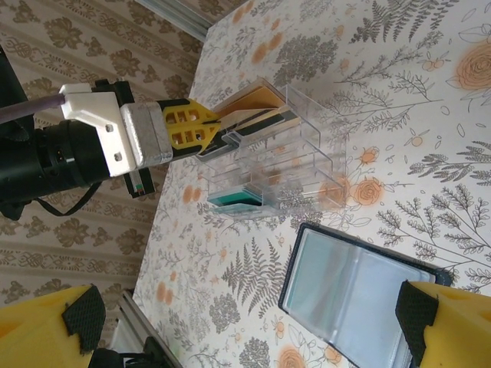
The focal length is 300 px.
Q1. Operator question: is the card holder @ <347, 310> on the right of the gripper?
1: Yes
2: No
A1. 1: Yes

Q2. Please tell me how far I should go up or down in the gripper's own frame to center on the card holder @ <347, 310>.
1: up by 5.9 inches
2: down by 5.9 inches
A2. 2: down by 5.9 inches

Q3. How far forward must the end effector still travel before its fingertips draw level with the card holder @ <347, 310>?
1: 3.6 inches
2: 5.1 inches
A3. 2: 5.1 inches

